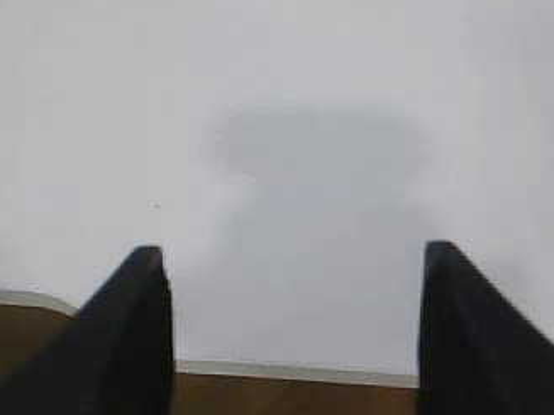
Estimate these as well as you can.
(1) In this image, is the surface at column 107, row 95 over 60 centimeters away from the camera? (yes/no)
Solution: no
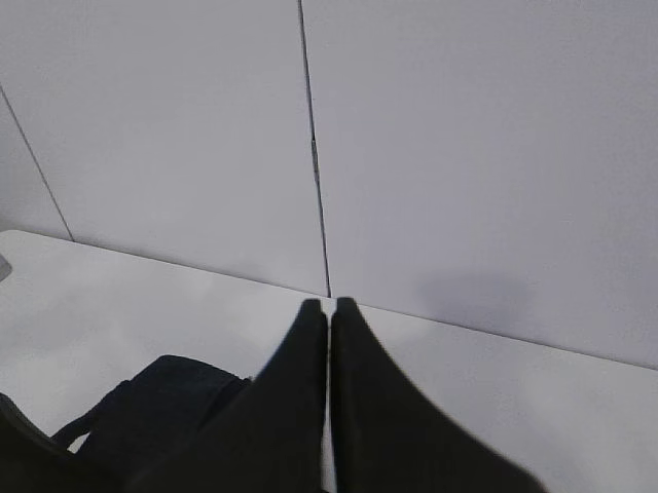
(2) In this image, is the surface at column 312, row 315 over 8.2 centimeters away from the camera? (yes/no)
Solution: yes
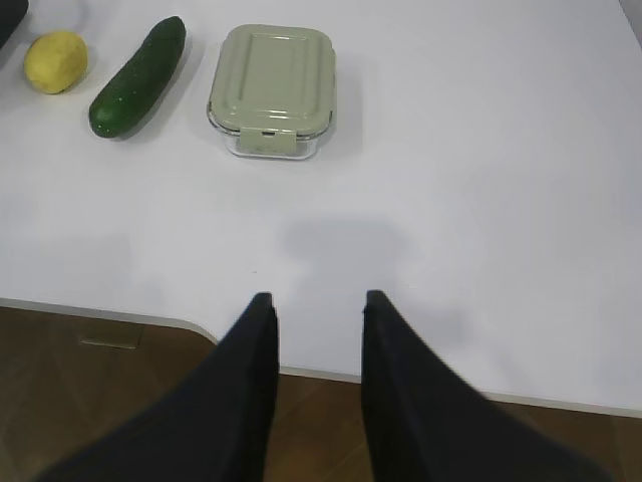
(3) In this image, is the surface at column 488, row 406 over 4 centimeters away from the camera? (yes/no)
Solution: yes
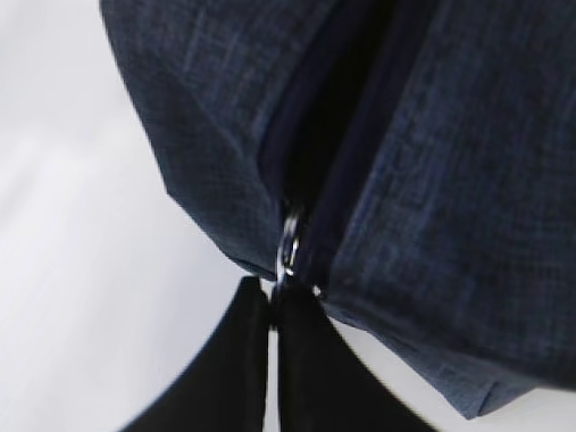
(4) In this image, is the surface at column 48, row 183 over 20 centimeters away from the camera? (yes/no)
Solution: yes
